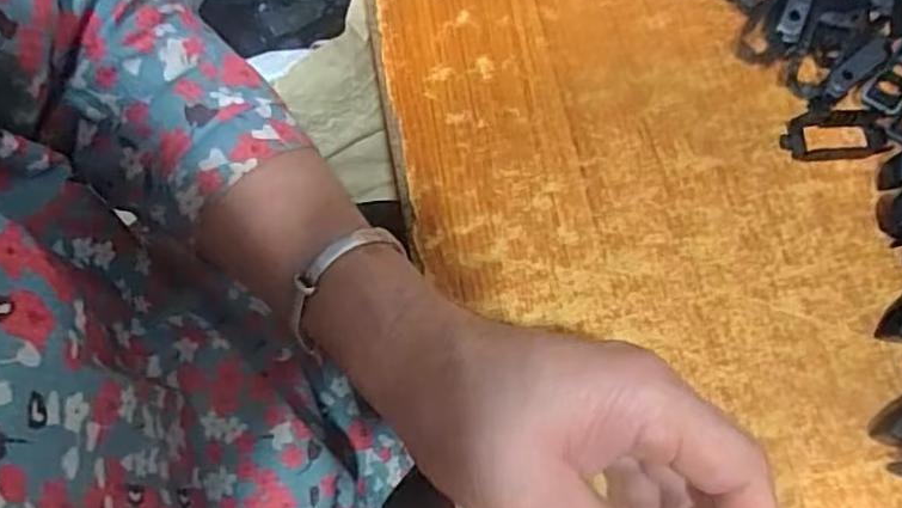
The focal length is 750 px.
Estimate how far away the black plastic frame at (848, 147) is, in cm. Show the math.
Edges: (779, 139), (887, 132)
True size ≈ 5.4 cm
Apparent size = √((887 − 779)² + (139 − 132)²) = 108 px
Depth = focal length × true size ÷ apparent size = 750 × 5.4 ÷ 108 = 37.5 cm
